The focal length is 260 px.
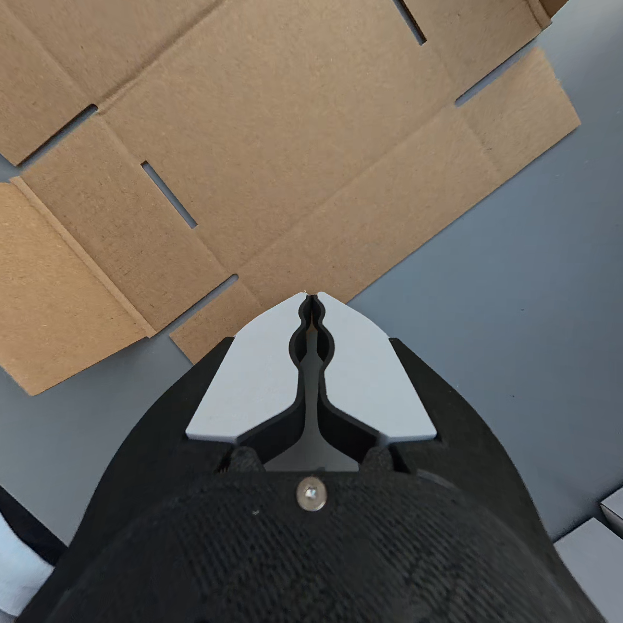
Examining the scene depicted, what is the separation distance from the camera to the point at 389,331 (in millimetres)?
153

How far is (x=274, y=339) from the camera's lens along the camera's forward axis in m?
0.094

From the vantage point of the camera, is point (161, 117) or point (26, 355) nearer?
point (26, 355)

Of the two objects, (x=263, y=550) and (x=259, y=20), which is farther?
(x=259, y=20)

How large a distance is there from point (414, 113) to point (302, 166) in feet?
0.215

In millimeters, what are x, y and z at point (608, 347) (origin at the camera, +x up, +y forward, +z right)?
(-22, 160, 182)

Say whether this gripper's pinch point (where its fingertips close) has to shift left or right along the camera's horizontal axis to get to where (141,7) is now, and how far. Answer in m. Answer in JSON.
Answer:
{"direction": "left", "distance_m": 0.082}

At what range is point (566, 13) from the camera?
136 mm

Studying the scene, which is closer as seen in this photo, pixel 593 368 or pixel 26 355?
pixel 26 355

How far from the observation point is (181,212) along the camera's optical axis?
0.456 ft

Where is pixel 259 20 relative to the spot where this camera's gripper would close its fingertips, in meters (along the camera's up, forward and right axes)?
(0.136, -0.015, -0.026)

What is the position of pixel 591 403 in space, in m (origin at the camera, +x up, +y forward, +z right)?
(-0.058, 0.165, 0.176)

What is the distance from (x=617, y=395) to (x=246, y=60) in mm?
290

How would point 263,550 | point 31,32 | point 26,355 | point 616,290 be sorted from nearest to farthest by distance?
point 263,550
point 26,355
point 31,32
point 616,290

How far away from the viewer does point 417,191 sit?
14.3 cm

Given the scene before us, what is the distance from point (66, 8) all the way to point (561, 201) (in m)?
0.272

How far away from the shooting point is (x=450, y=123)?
140mm

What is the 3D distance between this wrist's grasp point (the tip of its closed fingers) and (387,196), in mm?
69

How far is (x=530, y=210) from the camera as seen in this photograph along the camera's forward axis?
0.485 ft

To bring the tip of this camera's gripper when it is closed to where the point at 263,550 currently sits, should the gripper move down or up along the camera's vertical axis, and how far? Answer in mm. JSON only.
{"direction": "down", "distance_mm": 47}

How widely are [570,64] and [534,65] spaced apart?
20 mm

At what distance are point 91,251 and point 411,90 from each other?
0.189m

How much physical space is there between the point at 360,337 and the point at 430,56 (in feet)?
0.502

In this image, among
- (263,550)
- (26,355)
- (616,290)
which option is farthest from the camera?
(616,290)

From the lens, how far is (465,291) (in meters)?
0.152

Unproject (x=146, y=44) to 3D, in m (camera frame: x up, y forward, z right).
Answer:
(0.131, 0.128, -0.081)

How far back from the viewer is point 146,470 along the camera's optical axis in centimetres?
5.7
